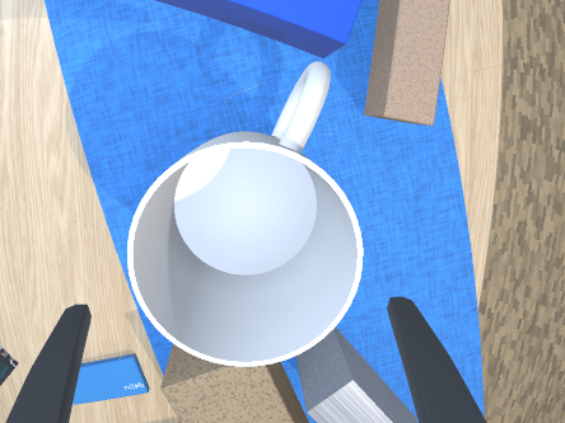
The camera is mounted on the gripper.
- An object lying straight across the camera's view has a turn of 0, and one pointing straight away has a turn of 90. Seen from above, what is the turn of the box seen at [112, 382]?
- Roughly 14°
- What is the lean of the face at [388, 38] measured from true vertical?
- Roughly 0°
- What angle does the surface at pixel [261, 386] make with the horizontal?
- Roughly 0°
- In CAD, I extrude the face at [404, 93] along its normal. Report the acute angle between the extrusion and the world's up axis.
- Roughly 0°
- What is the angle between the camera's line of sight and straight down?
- Roughly 13°
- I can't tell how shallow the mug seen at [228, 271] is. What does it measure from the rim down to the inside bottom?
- Roughly 0.106 m
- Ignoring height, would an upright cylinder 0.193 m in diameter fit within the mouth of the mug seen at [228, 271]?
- No
